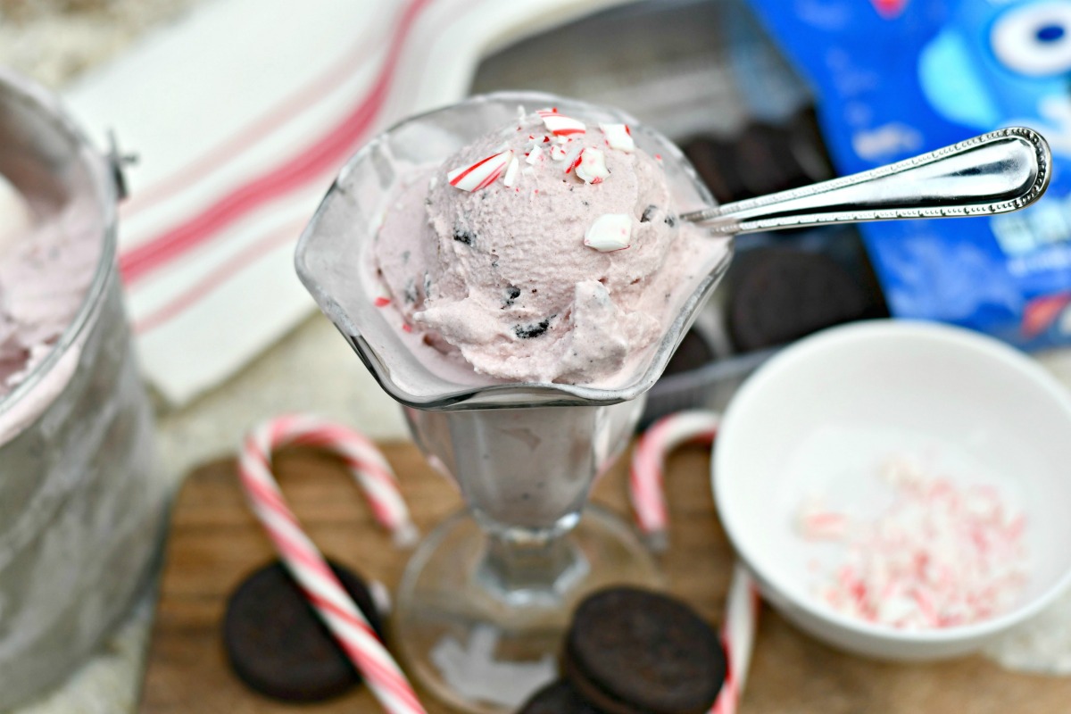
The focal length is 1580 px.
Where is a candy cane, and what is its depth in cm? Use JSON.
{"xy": [654, 466], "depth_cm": 48.1}
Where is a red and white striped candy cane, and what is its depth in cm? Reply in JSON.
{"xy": [357, 463], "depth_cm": 49.0}
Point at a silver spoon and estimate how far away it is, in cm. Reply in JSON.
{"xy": [905, 187], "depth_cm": 35.1}
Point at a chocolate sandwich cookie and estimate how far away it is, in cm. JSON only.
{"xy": [289, 636], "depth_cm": 44.8}
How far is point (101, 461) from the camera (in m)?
0.431
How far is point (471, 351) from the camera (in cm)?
35.4
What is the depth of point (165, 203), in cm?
53.8
